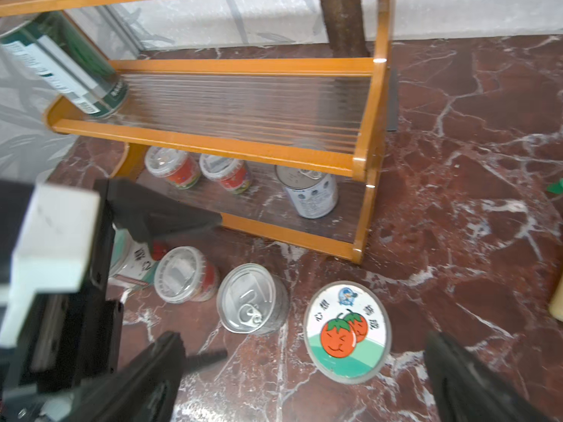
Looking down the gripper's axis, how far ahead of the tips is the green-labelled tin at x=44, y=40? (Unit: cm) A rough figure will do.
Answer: 28 cm
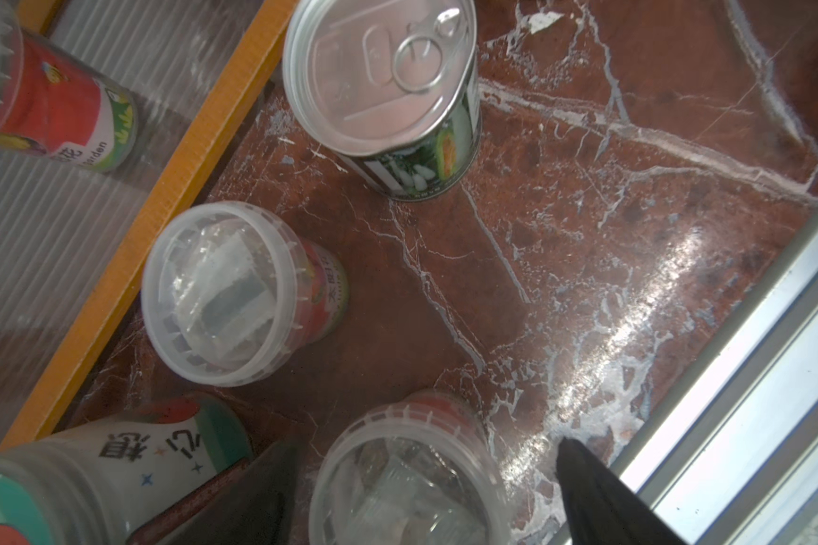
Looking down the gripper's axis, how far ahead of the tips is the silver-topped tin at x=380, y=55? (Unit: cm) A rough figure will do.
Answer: 8 cm
